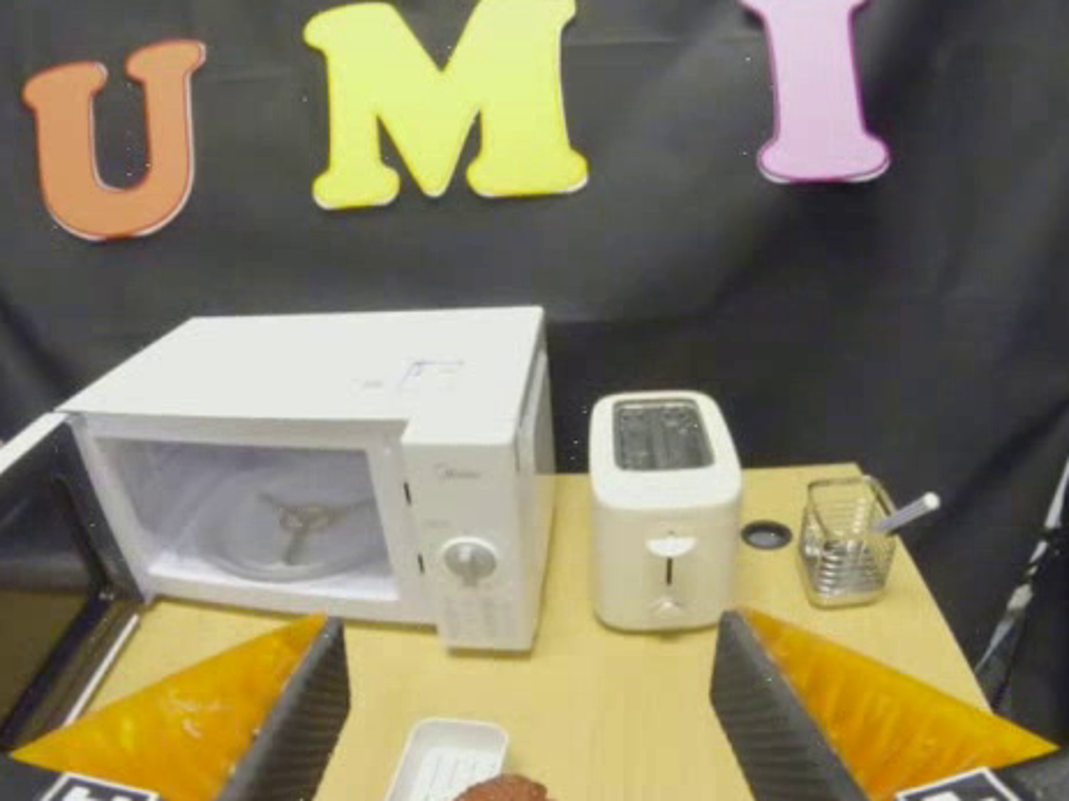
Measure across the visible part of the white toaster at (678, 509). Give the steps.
True span ≈ 11.7 cm
Endpoints: (594, 514), (740, 507)
Span in the image = √((740 − 594)² + (514 − 507)²) = 146 px
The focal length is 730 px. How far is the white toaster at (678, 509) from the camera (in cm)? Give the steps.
Depth = focal length × true span / span in the image = 730 × 11.7 / 146 = 58.5 cm
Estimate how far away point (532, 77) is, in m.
0.880
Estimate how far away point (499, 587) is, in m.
0.544
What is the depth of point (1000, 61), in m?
0.755
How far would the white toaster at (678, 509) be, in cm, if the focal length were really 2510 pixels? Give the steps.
Depth = focal length × true span / span in the image = 2510 × 11.7 / 146 = 201.1 cm
